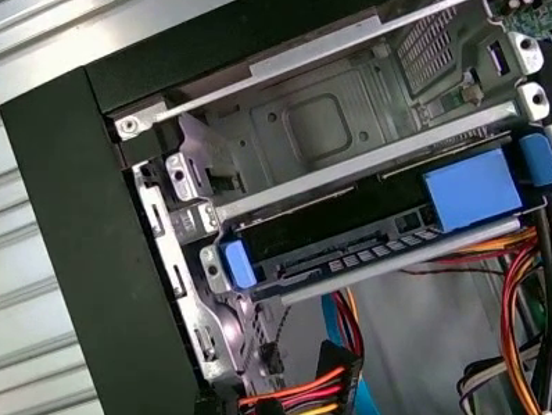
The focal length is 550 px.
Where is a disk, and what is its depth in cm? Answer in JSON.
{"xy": [384, 225], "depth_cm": 19.1}
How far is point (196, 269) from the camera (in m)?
0.196
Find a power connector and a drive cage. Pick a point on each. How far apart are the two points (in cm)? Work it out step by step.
Power connector: at (336, 374), depth ≈ 18.9 cm
Drive cage: at (315, 120), depth ≈ 34.3 cm
Gap in the image plane ≈ 10.9 cm
Depth gap = 34.3 - 18.9 = 15.4 cm
Total distance = √(gap in the image plane² + depth gap²) = √(10.9² + 15.4²) = 18.9 cm
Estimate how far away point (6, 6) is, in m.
0.378
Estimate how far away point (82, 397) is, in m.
0.372
